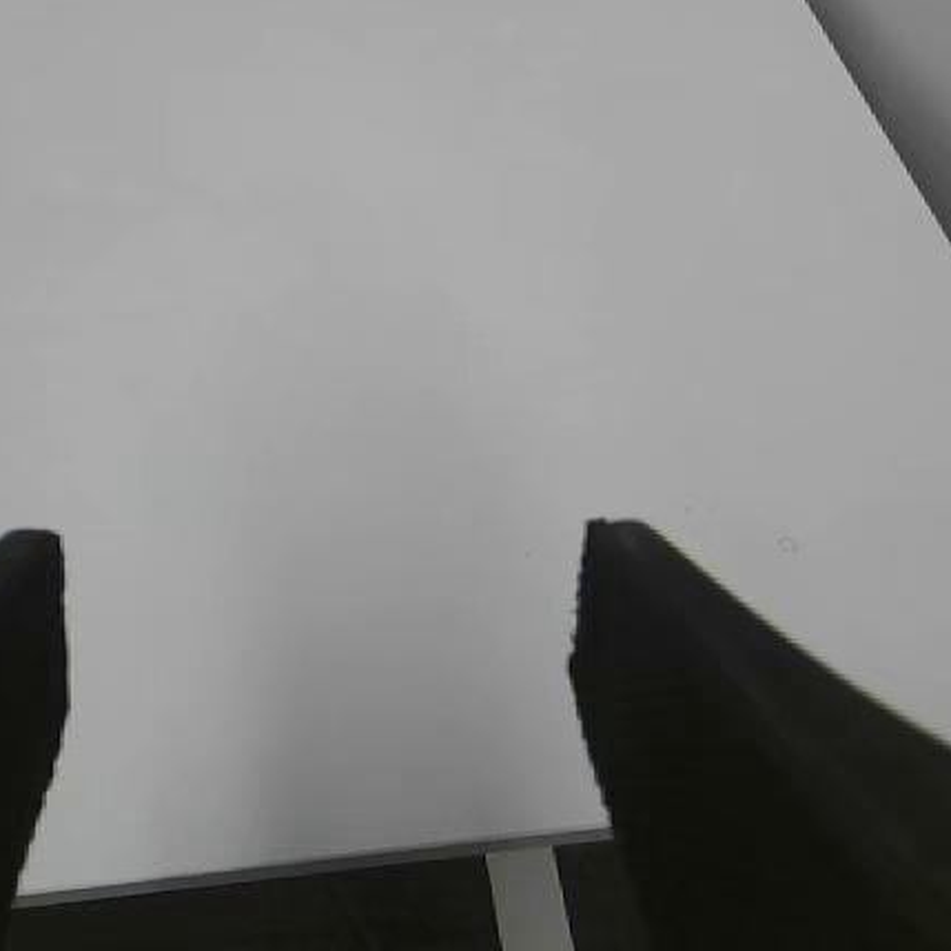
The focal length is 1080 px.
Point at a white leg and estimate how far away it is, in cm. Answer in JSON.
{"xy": [530, 905], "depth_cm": 31.8}
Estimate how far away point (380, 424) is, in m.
0.409
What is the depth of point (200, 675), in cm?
35.2
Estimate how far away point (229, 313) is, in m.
0.440
